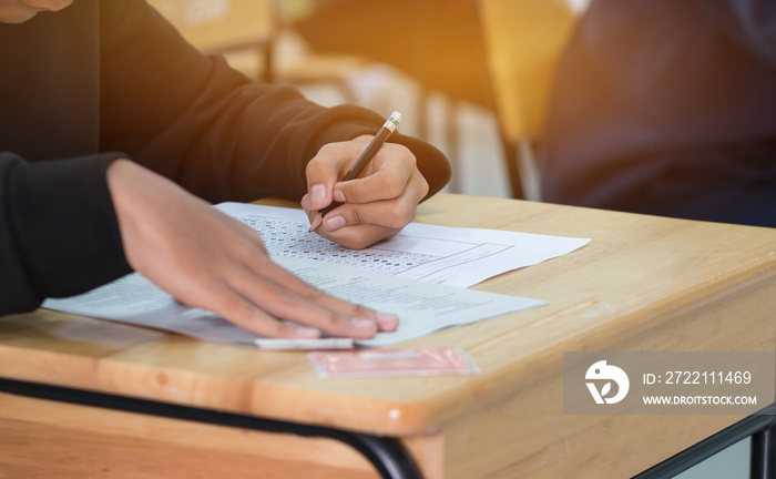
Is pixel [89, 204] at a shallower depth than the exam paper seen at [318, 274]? yes
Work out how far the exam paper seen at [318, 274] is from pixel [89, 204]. about 18.9 cm
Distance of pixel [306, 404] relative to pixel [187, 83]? about 68.1 cm
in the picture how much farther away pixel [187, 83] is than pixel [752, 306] about 36.0 cm
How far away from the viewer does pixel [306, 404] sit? about 72.1 cm
